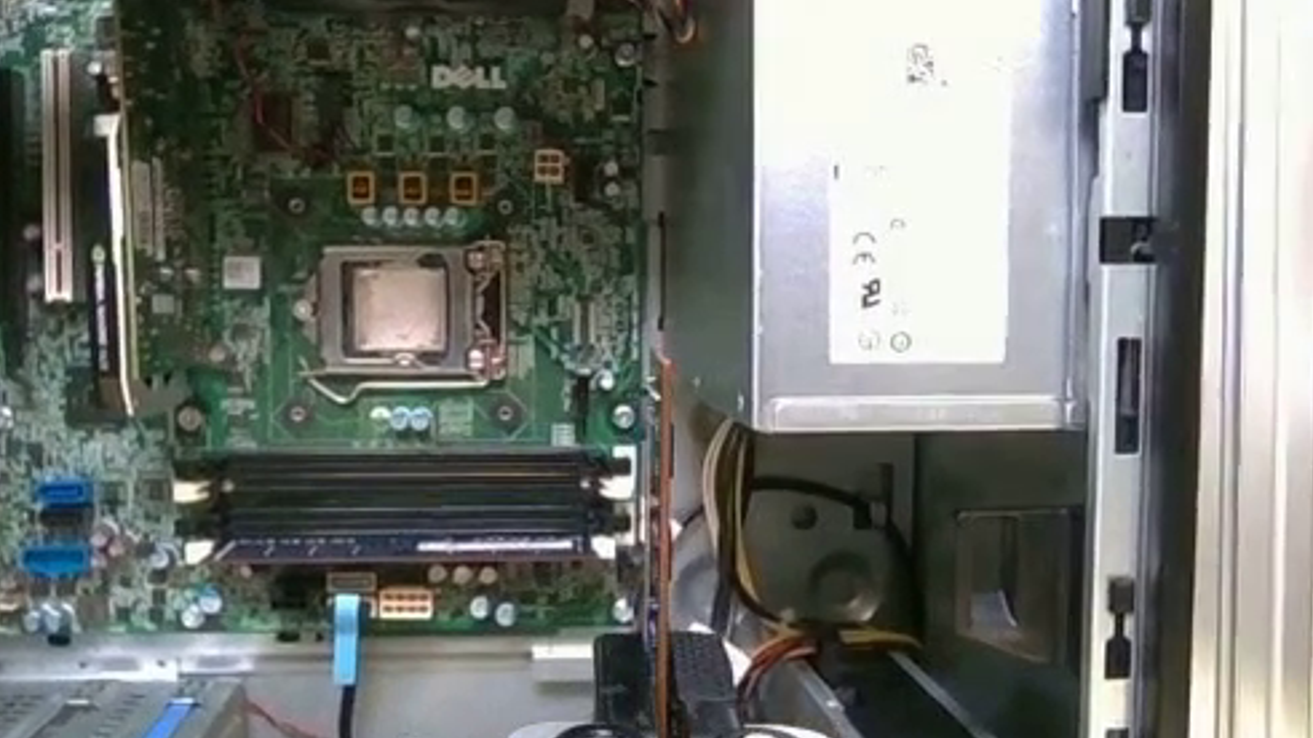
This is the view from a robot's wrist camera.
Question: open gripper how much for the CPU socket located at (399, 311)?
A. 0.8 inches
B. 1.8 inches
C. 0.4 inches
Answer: B. 1.8 inches

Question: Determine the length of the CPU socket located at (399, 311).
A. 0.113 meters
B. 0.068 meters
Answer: B. 0.068 meters

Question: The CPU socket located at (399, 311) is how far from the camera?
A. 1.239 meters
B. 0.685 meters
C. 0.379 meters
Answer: C. 0.379 meters

